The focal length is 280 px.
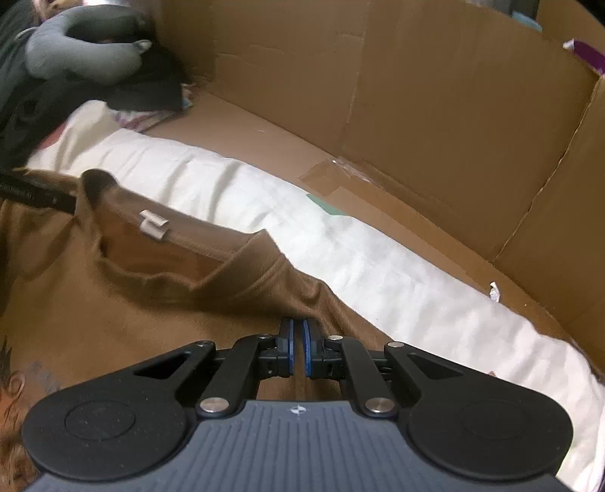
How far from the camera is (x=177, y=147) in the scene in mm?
294

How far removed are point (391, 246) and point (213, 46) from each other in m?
0.445

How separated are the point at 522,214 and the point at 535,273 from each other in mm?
63

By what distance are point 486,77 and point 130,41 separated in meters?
0.614

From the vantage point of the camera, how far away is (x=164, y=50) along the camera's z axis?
0.416m

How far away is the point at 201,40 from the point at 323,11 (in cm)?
29.2

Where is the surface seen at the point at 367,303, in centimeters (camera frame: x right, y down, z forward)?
(4.9, 3.6, 20.0)

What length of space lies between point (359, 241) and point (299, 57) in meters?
0.236

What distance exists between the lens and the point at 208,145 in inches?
13.44

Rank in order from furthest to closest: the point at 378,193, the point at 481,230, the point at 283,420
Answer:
1. the point at 378,193
2. the point at 481,230
3. the point at 283,420

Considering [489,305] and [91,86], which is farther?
[91,86]

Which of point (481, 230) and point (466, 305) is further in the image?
point (481, 230)

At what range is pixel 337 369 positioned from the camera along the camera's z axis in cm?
8.9

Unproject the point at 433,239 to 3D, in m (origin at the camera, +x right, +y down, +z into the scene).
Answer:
(0.131, -0.014, 0.255)

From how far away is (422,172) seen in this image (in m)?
0.252

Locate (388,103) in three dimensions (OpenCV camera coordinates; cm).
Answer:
(8.7, -14.6, 23.8)

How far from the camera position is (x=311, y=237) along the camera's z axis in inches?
9.09

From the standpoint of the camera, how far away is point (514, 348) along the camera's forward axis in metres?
0.169

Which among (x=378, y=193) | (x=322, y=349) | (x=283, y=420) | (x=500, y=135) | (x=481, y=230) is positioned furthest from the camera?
(x=378, y=193)

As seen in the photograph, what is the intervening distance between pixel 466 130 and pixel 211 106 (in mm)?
394

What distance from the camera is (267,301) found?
0.471ft

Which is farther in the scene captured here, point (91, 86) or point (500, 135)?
point (91, 86)

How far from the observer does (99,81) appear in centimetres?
31.5
